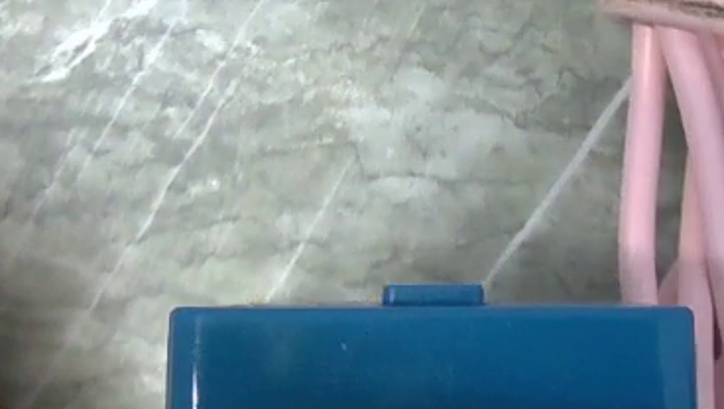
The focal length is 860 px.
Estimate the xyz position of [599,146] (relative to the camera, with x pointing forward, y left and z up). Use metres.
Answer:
(0.194, -0.055, 0.013)

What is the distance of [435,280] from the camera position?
20.4 cm

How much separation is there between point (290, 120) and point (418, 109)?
0.030m

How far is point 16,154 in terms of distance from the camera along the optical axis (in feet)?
0.719

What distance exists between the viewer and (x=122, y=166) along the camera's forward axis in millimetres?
215

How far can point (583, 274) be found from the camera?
0.647ft

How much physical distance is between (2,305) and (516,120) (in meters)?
0.135

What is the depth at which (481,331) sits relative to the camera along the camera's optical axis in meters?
0.097

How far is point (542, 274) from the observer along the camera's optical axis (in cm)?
19.9

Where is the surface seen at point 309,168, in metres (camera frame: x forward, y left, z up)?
(0.206, 0.011, 0.008)

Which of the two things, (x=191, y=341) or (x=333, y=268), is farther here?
(x=333, y=268)

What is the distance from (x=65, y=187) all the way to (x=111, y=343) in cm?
3.9

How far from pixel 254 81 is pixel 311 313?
116 mm

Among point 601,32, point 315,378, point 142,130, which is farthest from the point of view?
point 142,130

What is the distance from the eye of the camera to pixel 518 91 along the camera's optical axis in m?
0.196

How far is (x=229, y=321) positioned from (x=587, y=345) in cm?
4.2

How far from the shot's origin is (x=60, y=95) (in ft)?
0.707

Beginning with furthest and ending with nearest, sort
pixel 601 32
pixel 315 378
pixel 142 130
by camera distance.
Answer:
pixel 142 130
pixel 601 32
pixel 315 378

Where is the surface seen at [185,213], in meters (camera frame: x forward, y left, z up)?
(0.213, 0.041, -0.003)

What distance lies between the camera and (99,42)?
212 mm

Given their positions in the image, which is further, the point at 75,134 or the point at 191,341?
the point at 75,134
